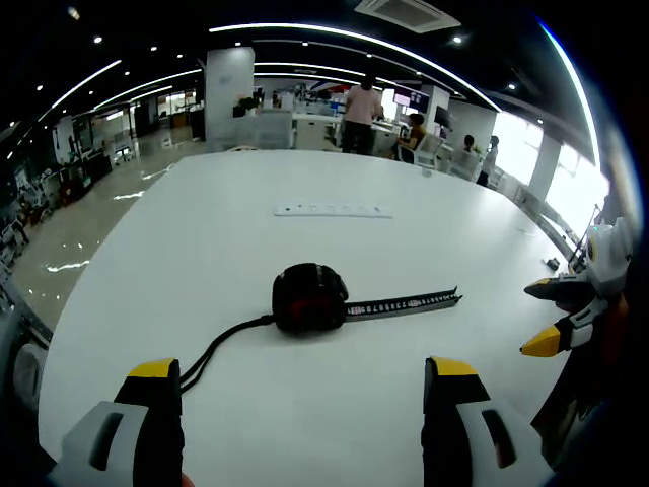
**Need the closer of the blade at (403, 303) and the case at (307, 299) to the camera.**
The case.

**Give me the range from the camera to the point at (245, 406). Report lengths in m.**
0.182 m.

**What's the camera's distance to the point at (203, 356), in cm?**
21.5 cm.

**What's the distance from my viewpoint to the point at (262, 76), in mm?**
4251 mm.

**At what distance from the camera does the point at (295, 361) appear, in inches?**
9.1 in.

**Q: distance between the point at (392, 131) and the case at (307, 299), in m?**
4.008 m.

